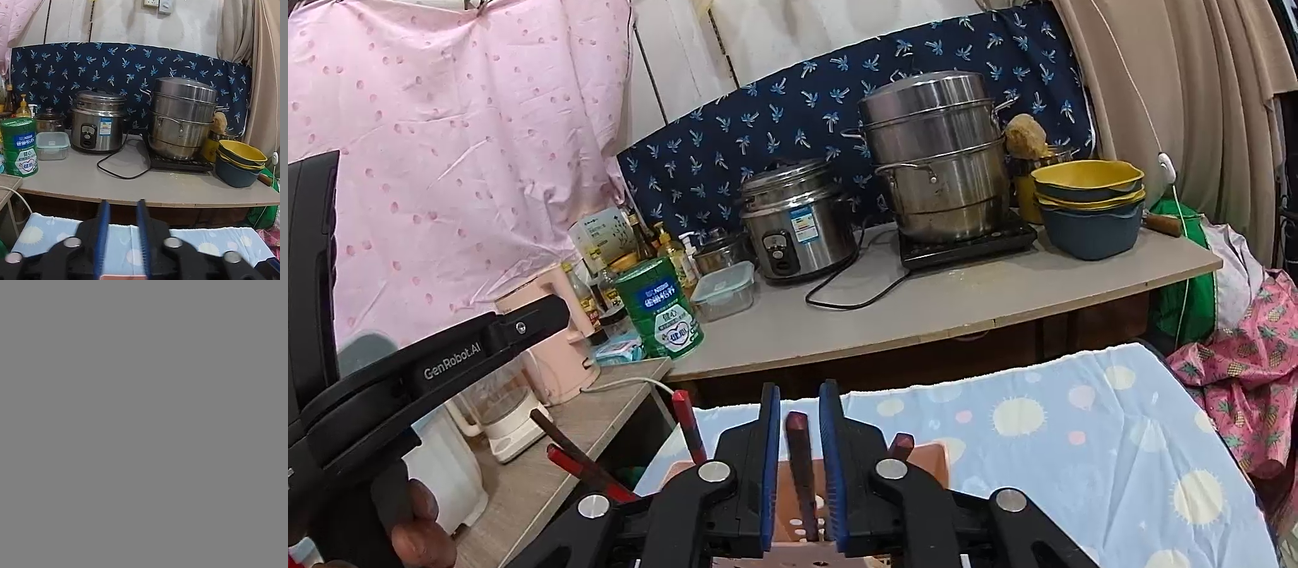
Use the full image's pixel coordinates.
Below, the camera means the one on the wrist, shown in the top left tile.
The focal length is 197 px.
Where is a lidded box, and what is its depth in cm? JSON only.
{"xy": [52, 146], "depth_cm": 73.0}
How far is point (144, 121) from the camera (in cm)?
111.8
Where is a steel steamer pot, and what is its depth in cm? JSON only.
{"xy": [181, 119], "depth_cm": 71.1}
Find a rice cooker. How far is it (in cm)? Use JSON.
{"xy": [97, 122], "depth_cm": 79.4}
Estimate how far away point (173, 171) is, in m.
0.796
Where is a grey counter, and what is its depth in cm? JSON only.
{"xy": [186, 189], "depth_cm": 66.8}
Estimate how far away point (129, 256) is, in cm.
40.0
